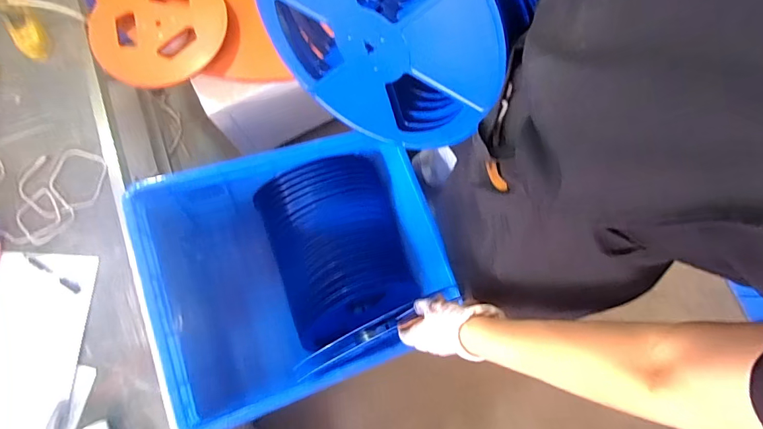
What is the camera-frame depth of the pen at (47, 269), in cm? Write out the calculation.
Edge pixels: (24, 253), (80, 291)
Real span across the line of sight ≈ 13.4 cm
Apparent span = sqrt((80 - 24)^2 + (291 - 253)^2) = 68 px
Focal length ≈ 400 px
Depth = focal length * real span / apparent span = 400 * 13.4 / 68 = 78.8 cm
